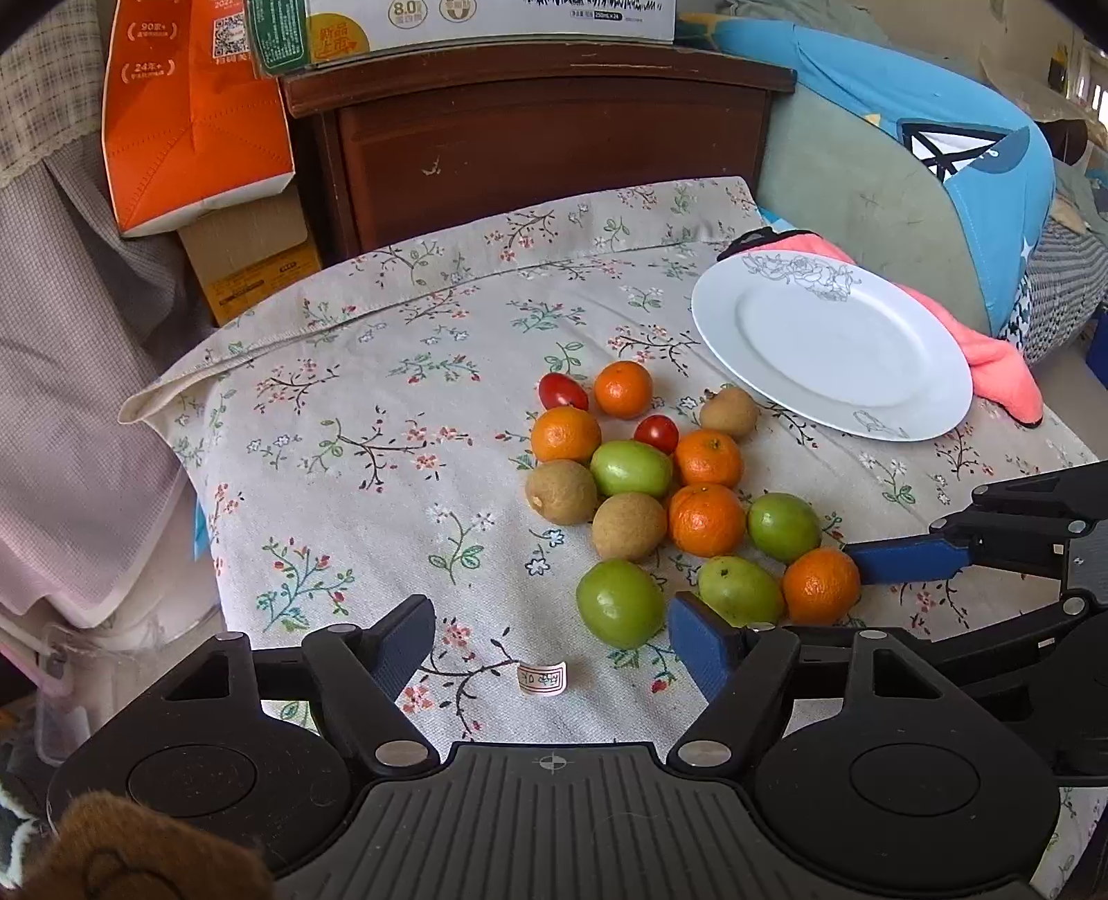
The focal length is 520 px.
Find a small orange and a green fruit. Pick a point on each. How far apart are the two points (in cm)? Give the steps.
Small orange: at (821, 586), depth ≈ 16.7 cm
Green fruit: at (621, 604), depth ≈ 17.0 cm
Difference in the image plane ≈ 7.4 cm
Depth difference = 17.0 − 16.7 = 0.3 cm
Distance = √(difference in the image plane² + depth difference²) = √(7.4² + 0.3²) = 7.4 cm
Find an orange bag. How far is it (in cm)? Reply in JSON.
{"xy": [194, 132], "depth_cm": 27.3}
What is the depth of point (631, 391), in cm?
24.6
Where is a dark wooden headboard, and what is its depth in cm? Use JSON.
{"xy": [436, 138], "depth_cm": 31.6}
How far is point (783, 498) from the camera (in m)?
0.193
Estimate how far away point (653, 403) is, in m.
0.266
